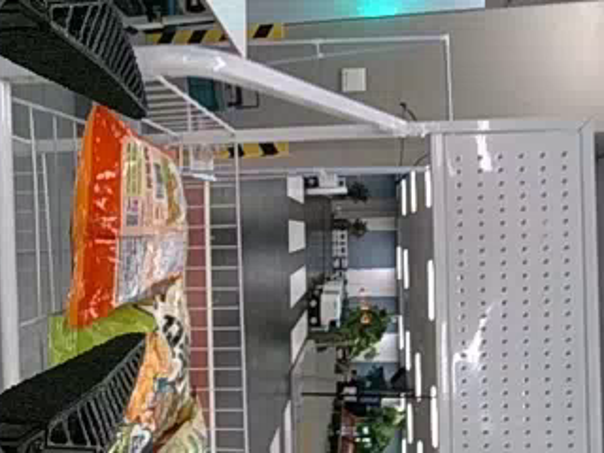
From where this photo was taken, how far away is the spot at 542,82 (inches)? around 79.0 in
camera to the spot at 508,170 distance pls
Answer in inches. around 19.1 in
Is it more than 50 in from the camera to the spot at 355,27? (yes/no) yes
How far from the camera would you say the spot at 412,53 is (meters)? around 2.099 m
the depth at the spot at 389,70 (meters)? around 2.117 m
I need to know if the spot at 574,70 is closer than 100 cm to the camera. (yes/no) no
